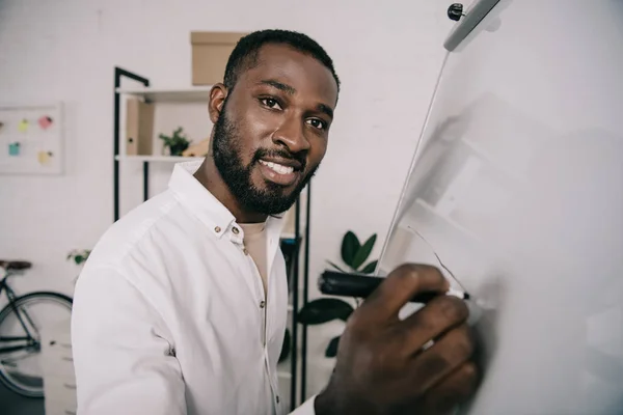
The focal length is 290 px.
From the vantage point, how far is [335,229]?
1965 mm

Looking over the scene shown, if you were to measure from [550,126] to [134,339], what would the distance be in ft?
2.19

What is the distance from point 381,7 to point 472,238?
194 cm

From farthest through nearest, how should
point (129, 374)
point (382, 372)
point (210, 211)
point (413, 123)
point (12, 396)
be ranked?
point (12, 396) → point (413, 123) → point (210, 211) → point (129, 374) → point (382, 372)

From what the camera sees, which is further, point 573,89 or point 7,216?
point 7,216

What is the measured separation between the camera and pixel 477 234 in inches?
14.5

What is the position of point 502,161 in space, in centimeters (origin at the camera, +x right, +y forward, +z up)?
(22, 34, 5)

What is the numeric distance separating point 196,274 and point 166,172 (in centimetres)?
160

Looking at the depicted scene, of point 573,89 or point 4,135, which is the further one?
point 4,135

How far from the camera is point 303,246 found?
77.7 inches

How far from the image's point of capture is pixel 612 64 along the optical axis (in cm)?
23

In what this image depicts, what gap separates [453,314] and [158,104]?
2.21 m

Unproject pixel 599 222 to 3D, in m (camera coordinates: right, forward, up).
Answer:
(0.22, 0.22, -0.01)

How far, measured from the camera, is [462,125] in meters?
0.49

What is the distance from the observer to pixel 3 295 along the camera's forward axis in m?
2.34

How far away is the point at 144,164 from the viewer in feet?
6.67

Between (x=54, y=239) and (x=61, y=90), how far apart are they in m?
1.09

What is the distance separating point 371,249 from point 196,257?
46.4 inches

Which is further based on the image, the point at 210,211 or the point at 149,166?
the point at 149,166

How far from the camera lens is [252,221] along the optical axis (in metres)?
0.92

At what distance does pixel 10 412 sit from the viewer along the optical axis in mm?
2066

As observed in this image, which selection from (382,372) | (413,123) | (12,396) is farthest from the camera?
(12,396)

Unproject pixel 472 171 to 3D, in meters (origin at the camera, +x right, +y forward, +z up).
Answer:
(0.22, 0.41, 0.05)
